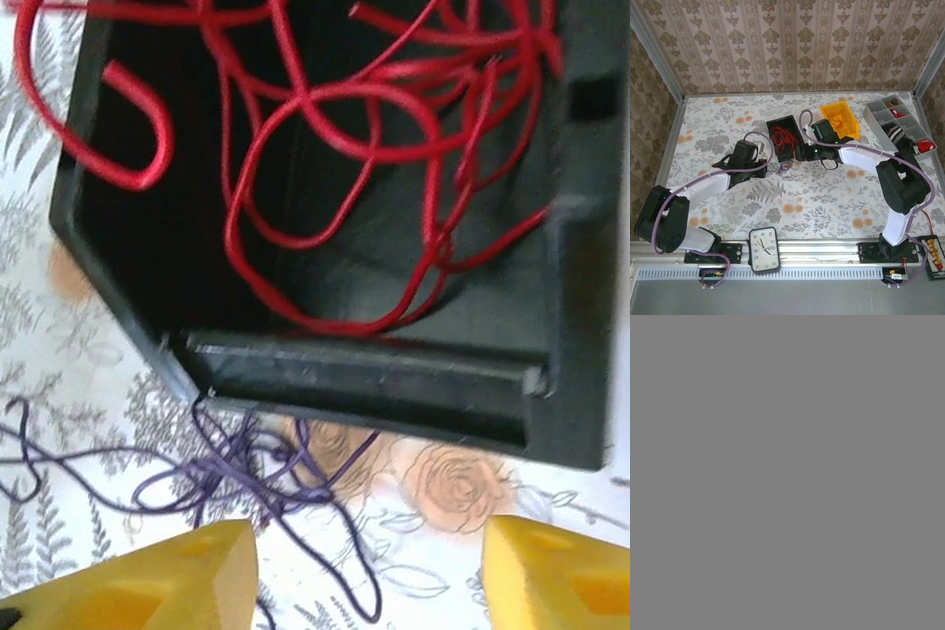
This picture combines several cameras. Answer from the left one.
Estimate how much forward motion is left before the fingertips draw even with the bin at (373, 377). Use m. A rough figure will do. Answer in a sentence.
In the gripper's forward direction, the gap from the tips to the bin at (373, 377) measures 0.04 metres.
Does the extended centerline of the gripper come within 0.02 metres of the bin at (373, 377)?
Yes
